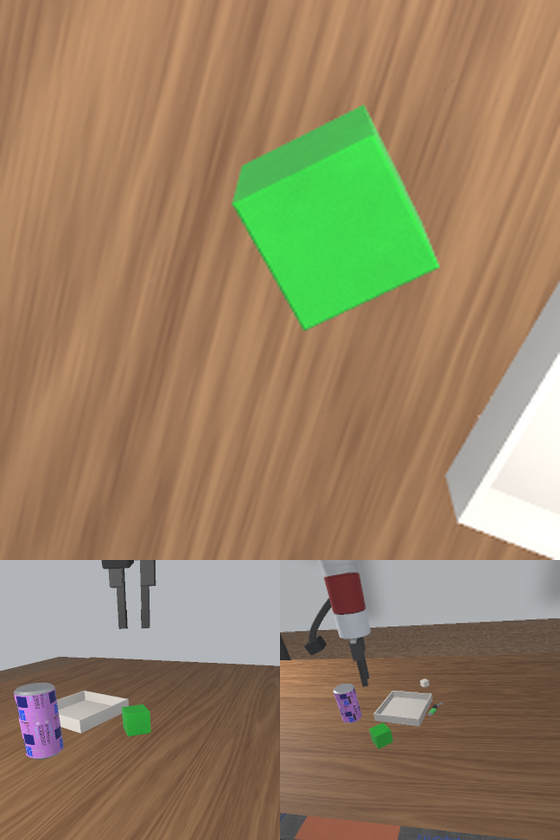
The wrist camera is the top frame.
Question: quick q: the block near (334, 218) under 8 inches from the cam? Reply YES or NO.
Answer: NO

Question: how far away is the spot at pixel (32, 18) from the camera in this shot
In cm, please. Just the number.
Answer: 28.7

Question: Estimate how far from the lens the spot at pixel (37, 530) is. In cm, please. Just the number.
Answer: 36.4

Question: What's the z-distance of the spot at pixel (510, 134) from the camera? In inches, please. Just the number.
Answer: 11.7

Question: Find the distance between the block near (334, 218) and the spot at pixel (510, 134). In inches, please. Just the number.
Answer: 3.1

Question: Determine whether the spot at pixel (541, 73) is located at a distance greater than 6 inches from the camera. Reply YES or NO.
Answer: YES

